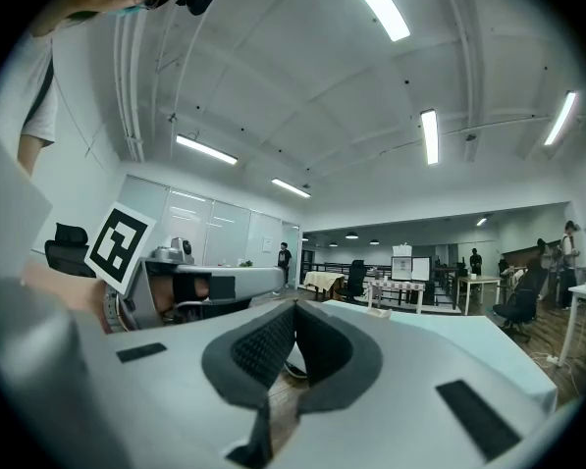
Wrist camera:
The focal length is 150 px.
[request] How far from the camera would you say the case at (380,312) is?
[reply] In this image, the depth of the case at (380,312) is roughly 0.83 m.
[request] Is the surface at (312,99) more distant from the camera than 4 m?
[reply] no
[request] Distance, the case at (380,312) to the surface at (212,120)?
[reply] Between the case at (380,312) and the surface at (212,120), the distance is 4.00 m.
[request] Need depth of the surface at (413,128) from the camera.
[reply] The surface at (413,128) sits 2.01 m from the camera.
